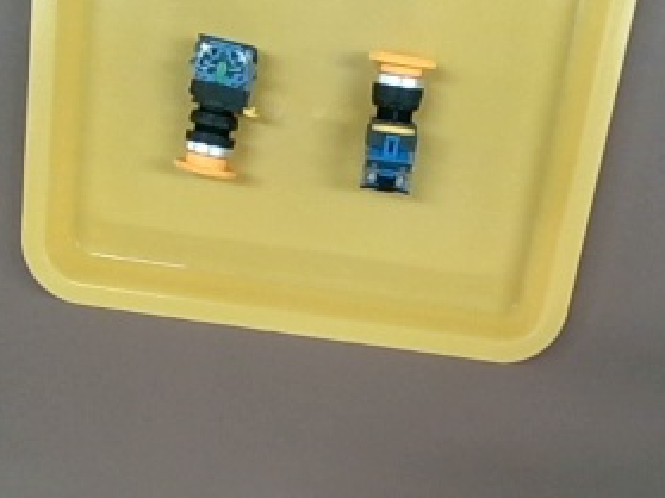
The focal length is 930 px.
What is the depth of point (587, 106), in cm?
53.2
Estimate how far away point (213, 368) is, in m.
0.60
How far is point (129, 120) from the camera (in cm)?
56.0
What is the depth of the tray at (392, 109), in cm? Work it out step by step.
Actual size ≈ 33.4 cm
Edges: (31, 58), (604, 140)
Apparent size = sqrt((604 - 31)^2 + (140 - 58)^2) = 579 px
Depth = focal length * actual size / apparent size = 930 * 33.4 / 579 = 53.6 cm
